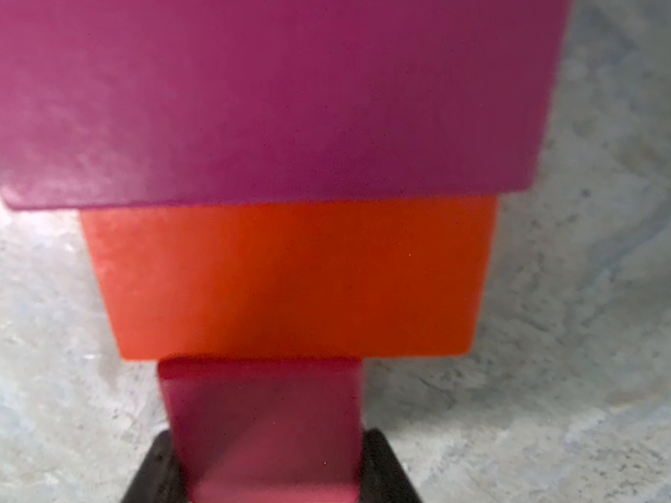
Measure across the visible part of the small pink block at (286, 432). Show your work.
Physical size ≈ 3.1 cm
Endpoints: (171, 432), (362, 432)
Apparent size = 362 - 171 = 191 px
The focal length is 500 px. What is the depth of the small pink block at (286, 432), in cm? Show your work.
Distance from the camera = focal length × physical size / apparent size = 500 × 3.1 / 191 = 8.1 cm
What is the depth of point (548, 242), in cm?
7.9
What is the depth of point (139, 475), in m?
0.080
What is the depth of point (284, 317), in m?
0.073
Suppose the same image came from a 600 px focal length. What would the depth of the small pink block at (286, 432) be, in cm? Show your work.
Distance from the camera = focal length × physical size / apparent size = 600 × 3.1 / 191 = 9.7 cm
